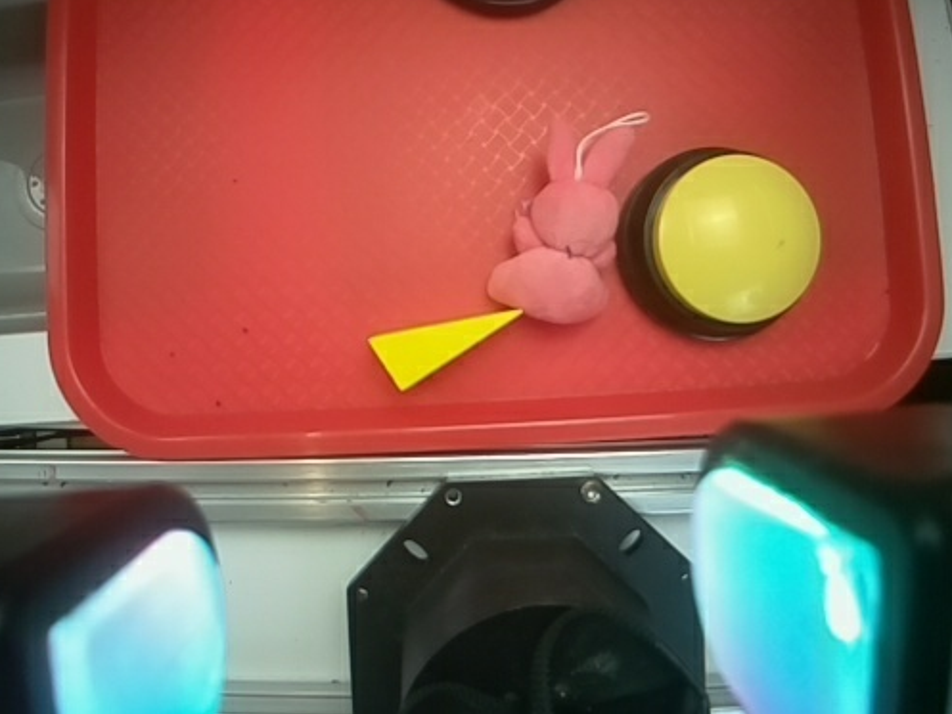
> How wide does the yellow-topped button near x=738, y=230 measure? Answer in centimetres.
roughly 6.8 centimetres
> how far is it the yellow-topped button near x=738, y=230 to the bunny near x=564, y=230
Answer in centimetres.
roughly 7.0 centimetres
